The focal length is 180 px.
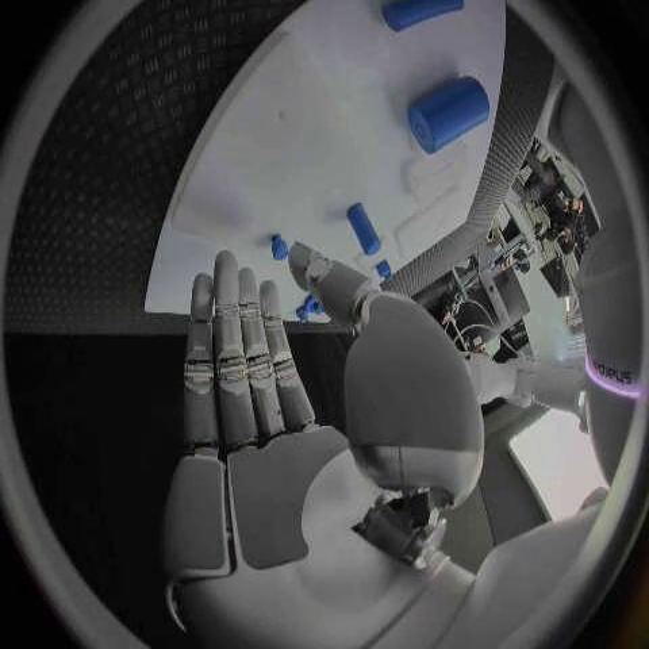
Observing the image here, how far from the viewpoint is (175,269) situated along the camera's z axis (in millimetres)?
132

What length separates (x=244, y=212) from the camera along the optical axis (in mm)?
122

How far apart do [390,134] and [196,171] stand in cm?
13.8

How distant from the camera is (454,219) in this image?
0.856ft

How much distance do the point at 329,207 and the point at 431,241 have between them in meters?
0.27

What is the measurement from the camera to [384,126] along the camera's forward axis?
0.323 feet

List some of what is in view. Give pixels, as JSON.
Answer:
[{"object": "palm", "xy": [291, 473]}]

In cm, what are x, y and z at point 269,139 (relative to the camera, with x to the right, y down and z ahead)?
(-3.0, -8.9, 8.6)

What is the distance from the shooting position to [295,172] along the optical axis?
11.2 cm

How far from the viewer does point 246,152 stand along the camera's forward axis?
8.6cm

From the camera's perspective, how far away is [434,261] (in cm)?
43.6

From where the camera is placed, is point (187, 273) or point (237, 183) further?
point (187, 273)

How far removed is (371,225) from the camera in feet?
0.48

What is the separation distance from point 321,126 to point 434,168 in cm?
13.5

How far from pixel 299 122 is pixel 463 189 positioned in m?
0.25

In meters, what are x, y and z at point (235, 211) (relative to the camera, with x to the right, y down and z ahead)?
(-0.062, -0.066, 0.118)

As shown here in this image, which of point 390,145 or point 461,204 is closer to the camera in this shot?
point 390,145

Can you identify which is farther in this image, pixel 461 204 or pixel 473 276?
pixel 473 276
